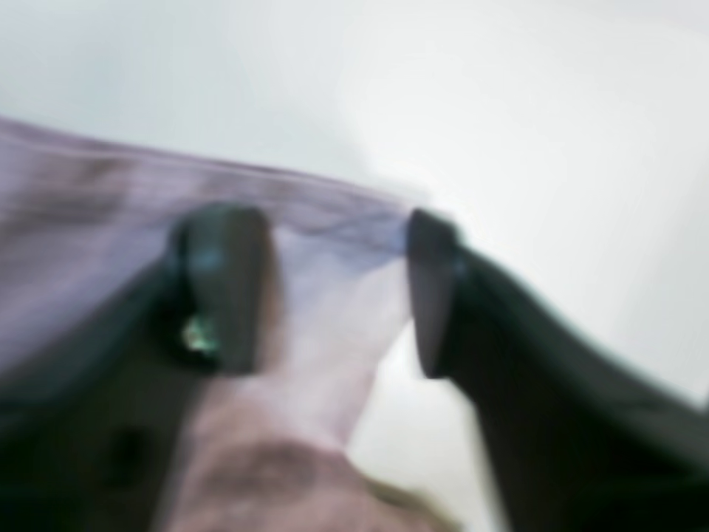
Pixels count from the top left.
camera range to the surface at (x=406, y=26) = 10.4cm
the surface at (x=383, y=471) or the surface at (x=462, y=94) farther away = the surface at (x=383, y=471)
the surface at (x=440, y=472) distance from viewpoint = 16.5cm
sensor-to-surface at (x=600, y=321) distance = 16.3cm
